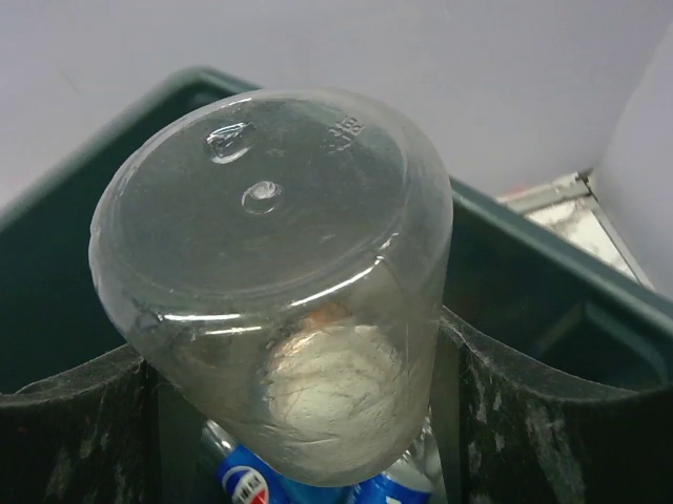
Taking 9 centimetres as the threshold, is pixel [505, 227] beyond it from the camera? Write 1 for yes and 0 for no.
1
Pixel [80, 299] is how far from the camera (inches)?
11.2 inches
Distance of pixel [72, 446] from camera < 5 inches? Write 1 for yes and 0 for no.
1
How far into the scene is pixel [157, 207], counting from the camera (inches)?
4.2 inches
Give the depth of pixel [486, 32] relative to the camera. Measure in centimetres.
36.6 centimetres
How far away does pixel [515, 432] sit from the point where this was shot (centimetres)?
6.6 centimetres
